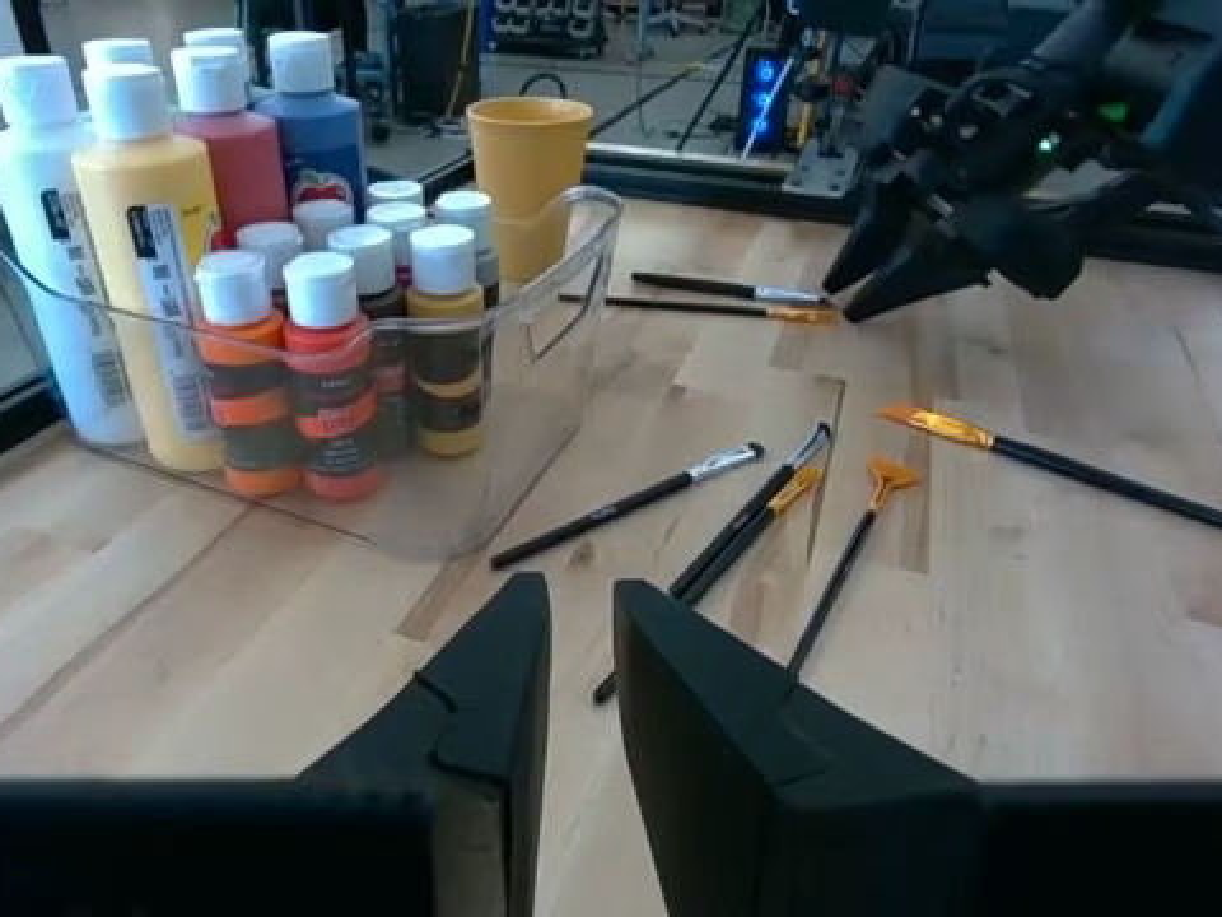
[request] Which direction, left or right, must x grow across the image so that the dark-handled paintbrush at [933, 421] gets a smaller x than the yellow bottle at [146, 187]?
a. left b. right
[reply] a
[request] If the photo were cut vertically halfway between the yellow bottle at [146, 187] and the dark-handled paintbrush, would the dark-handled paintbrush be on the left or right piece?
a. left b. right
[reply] b
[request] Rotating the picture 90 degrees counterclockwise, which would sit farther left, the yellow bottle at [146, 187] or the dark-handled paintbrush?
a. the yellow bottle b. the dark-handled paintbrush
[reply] a
